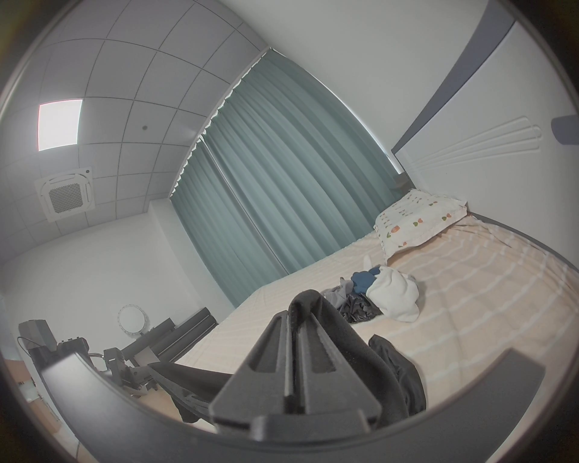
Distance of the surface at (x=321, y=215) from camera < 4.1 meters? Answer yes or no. Yes
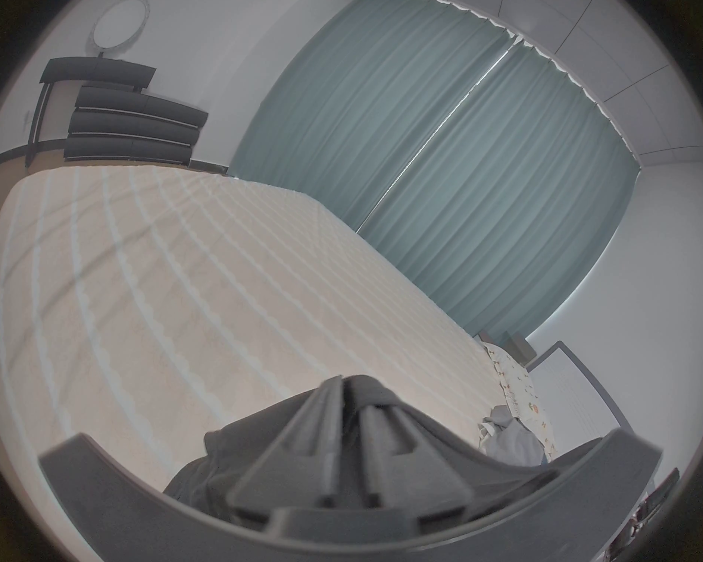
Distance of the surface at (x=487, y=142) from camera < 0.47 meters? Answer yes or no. No
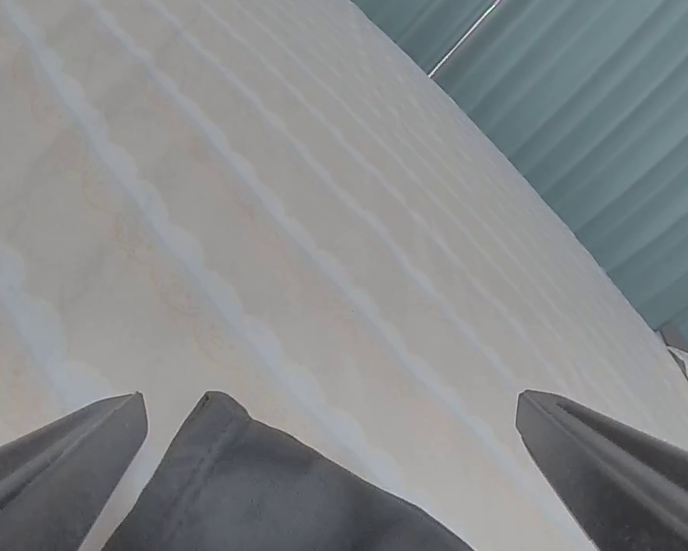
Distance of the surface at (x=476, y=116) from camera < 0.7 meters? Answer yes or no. No
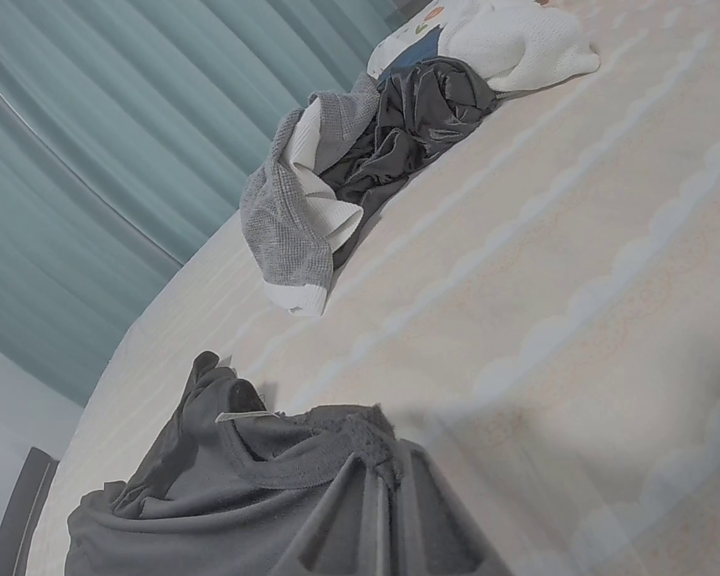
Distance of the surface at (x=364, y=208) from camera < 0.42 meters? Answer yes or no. Yes
